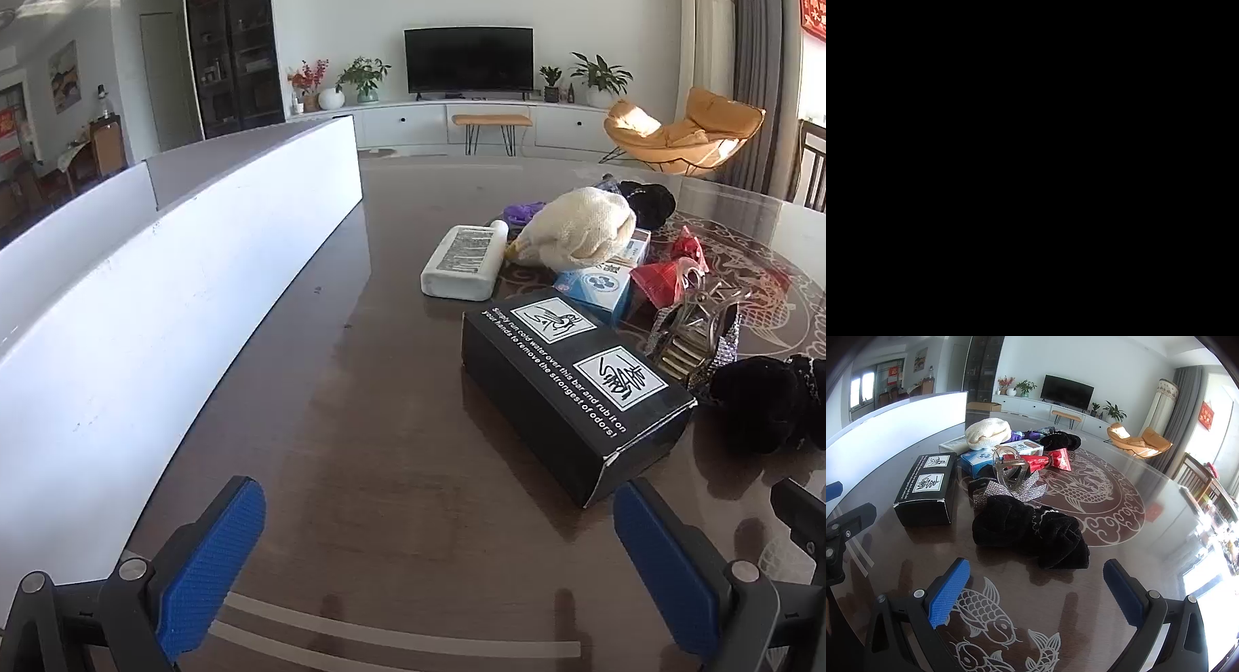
Is the black velvet bow near 785,402 less than 50mm away from where the picture was taken? Return a boolean. -> False
Pick the farther one: the white bottle near 463,260 or the divider near 126,310. Answer in a sentence. -> Comparing how far the white bottle near 463,260 and the divider near 126,310 are from the camera, the farther is the white bottle.
Report the point-to-point distance between the divider near 126,310 and the black velvet bow near 785,402. Answer in a sentence. -> distance from the divider near 126,310 to the black velvet bow near 785,402 is roughly 293mm
